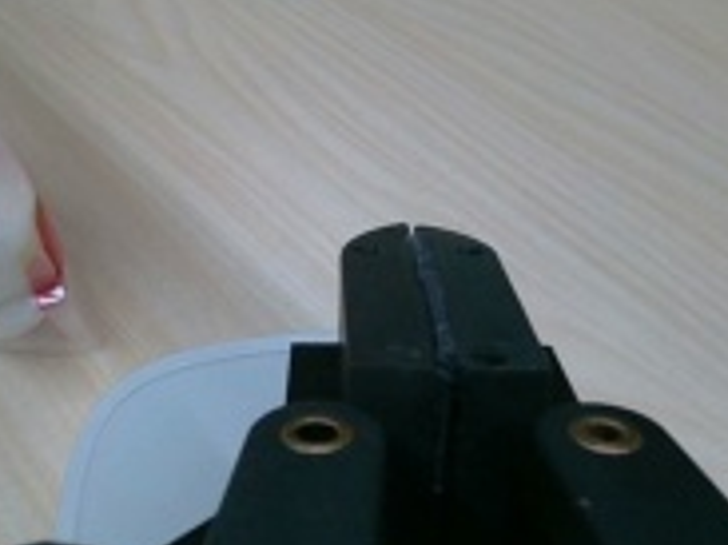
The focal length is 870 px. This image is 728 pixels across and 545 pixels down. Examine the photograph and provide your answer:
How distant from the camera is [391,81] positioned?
1.185 feet

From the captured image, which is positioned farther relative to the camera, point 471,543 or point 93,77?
point 93,77

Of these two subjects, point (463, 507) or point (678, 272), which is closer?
point (463, 507)

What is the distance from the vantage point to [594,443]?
2.94 inches

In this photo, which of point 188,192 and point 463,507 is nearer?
point 463,507

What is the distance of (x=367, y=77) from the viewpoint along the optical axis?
0.36m

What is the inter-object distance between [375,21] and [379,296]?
12.19 inches

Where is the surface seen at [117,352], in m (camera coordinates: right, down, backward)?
(-0.083, 0.027, -0.288)

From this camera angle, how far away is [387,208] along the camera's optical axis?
0.32 meters

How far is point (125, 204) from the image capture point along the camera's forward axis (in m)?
0.32

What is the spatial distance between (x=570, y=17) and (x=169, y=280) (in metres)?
0.21

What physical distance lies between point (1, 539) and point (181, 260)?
108mm

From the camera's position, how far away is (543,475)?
7.3 centimetres

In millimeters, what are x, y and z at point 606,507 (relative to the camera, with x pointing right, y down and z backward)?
(18, 17, -65)

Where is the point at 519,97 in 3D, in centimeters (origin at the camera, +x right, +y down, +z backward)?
(6.4, -7.2, -35.6)

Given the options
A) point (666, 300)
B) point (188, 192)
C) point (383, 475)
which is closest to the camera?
point (383, 475)

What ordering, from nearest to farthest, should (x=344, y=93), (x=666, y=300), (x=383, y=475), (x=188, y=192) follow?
(x=383, y=475) < (x=666, y=300) < (x=188, y=192) < (x=344, y=93)

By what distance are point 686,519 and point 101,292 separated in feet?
0.87

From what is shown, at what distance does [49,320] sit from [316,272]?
93mm

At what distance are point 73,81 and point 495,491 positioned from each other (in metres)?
0.33

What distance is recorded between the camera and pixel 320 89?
14.14 inches

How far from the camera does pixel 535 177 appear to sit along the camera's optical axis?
33.3cm

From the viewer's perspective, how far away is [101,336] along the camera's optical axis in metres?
0.29
